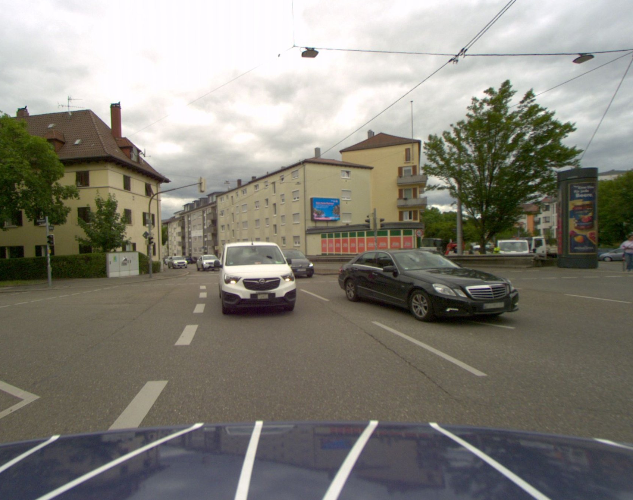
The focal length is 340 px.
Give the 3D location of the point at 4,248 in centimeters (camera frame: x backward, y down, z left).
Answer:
(-2414, -16, 2584)

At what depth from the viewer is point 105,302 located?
1092cm

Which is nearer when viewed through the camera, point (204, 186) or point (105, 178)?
point (204, 186)

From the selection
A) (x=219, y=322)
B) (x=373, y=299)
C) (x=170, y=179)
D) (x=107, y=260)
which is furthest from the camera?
(x=170, y=179)

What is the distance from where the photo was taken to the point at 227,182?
29251 millimetres

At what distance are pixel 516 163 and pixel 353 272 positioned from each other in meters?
16.8

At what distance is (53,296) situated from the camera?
44.0ft

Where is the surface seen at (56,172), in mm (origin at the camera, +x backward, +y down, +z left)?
(-18087, -4659, 15623)

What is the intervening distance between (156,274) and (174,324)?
19.1 m

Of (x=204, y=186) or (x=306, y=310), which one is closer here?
(x=306, y=310)

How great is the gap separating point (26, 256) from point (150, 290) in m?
18.6

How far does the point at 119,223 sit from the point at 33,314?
15.7 metres

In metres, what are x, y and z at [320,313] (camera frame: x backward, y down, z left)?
(-8.59, 1.57, -0.03)

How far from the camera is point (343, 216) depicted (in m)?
45.3

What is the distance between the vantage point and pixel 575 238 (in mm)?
18706

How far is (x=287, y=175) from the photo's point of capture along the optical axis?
4526 cm

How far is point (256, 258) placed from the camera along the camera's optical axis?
406 inches

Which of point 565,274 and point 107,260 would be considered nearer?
point 565,274

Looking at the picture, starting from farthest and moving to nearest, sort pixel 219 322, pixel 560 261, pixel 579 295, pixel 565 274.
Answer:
pixel 560 261 → pixel 565 274 → pixel 579 295 → pixel 219 322

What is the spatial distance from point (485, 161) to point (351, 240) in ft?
52.9

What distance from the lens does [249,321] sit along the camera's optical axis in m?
7.72

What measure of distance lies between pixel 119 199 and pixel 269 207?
2563 centimetres

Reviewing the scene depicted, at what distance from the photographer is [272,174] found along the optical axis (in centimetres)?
4852
